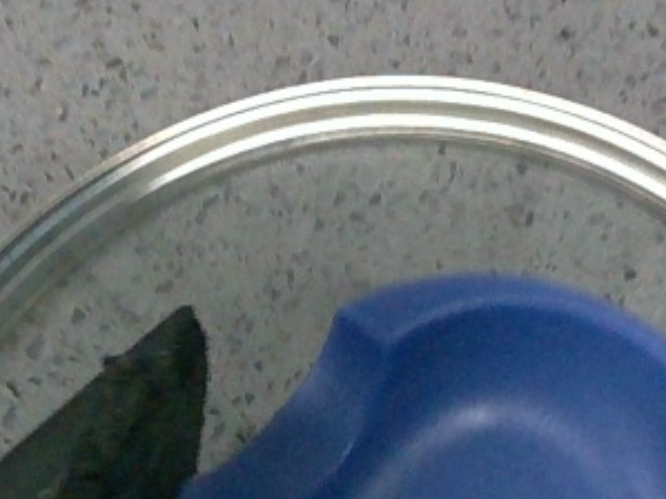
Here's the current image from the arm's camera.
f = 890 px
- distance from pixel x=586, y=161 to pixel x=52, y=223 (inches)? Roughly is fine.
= 4
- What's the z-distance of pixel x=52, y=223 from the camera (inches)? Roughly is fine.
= 6
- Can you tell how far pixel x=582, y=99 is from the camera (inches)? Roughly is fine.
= 6
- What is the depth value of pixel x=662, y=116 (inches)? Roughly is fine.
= 6
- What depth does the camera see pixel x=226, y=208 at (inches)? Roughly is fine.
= 6
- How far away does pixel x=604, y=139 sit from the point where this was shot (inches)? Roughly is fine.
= 6
